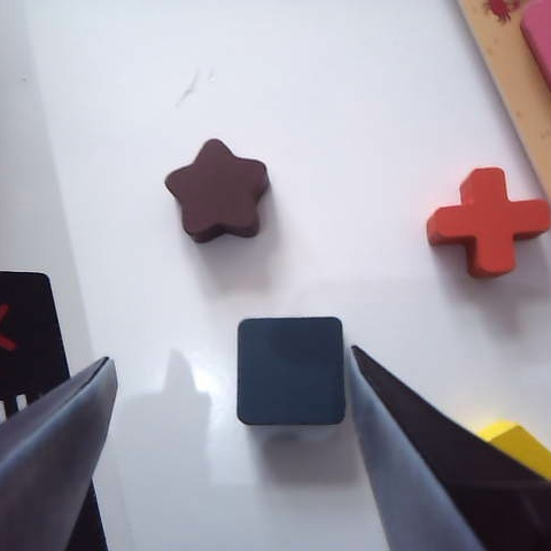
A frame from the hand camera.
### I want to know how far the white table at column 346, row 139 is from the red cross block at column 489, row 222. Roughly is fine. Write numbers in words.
Five centimetres.

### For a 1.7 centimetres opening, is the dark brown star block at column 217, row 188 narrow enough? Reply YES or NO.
NO.

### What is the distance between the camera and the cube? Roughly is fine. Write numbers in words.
Fifteen centimetres.

